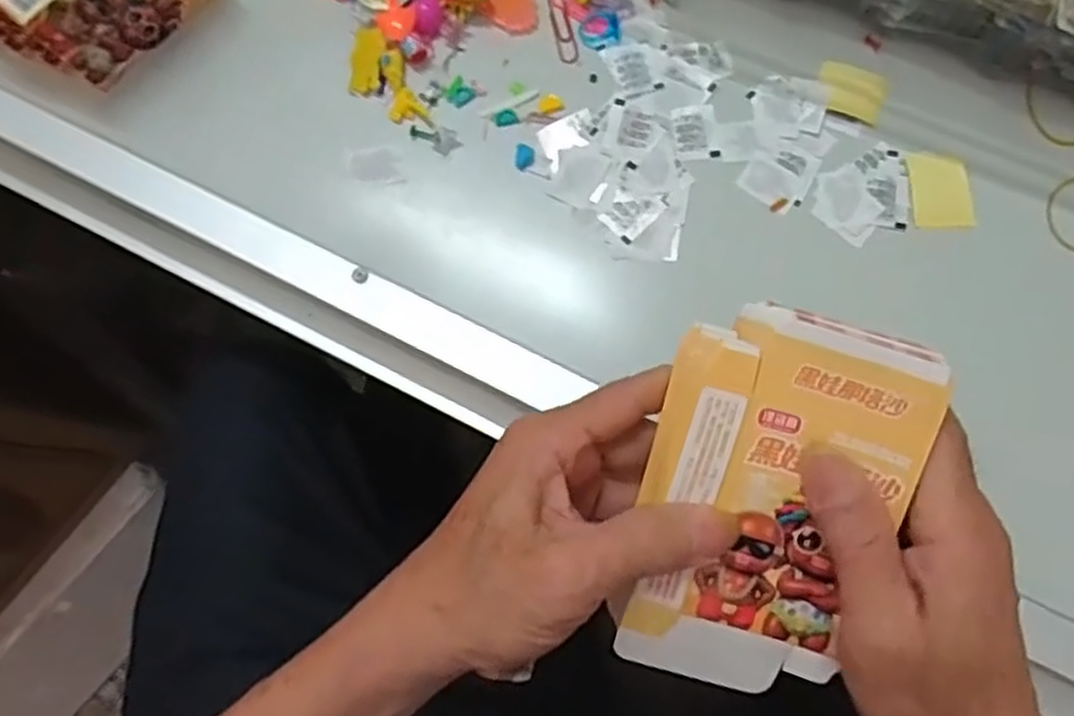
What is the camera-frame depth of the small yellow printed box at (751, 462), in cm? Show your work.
Edges: (828, 318), (726, 688)
Physical span parallel to the image plane ≈ 14.3 cm
Span in the image = √((828 − 726)² + (688 − 318)²) = 384 px
Focal length ≈ 780 px
Depth = focal length × physical span ÷ span in the image = 780 × 14.3 ÷ 384 = 29.0 cm
